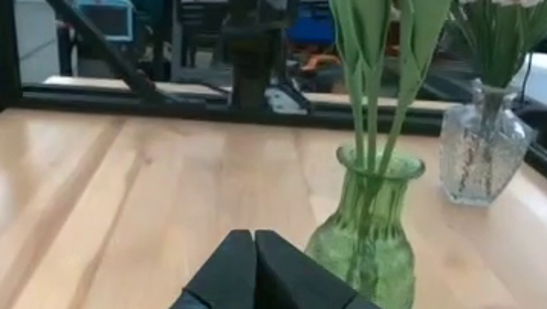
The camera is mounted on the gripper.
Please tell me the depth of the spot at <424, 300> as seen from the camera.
Roughly 39.6 cm.
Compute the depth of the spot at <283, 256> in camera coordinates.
Roughly 9.0 cm.
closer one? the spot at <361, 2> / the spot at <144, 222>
The spot at <361, 2>.
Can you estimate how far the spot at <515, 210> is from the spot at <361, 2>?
Roughly 40.1 cm.
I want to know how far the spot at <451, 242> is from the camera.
Roughly 48.0 cm.
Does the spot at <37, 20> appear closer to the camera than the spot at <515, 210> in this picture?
No.
